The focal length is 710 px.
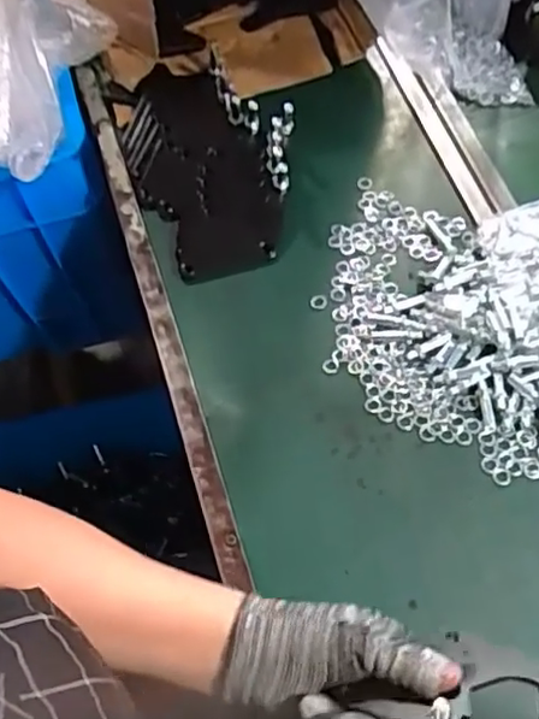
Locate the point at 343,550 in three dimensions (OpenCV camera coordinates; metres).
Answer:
(0.052, 0.138, 0.489)

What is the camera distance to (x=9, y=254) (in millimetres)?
772

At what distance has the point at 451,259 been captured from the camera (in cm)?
60.1

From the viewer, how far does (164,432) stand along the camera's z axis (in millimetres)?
1073

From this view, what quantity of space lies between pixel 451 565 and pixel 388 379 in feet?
0.49

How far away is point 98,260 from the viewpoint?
781 mm

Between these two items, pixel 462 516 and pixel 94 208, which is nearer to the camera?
pixel 462 516

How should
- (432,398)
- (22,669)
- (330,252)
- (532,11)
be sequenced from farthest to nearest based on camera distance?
(532,11), (330,252), (432,398), (22,669)

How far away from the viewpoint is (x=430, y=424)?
0.53 m

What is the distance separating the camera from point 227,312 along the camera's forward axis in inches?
24.01

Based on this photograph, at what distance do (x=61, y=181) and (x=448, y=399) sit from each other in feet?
1.37

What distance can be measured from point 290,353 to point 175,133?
0.25 m

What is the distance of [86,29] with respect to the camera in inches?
27.42

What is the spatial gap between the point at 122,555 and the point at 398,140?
47.0 cm

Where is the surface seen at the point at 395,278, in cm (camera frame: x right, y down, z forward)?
(10.2, -6.0, 60.1)

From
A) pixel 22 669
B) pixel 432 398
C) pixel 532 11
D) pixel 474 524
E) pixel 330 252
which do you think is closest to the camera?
pixel 22 669

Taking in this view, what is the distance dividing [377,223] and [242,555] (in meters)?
0.31

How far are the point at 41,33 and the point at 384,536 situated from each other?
0.55m

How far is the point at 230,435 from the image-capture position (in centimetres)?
54.7

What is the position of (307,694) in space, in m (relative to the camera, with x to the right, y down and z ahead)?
(0.020, 0.183, 0.363)

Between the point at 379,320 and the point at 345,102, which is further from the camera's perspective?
the point at 345,102

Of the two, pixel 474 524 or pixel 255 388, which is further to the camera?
pixel 255 388

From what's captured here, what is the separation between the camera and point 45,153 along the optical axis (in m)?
0.65
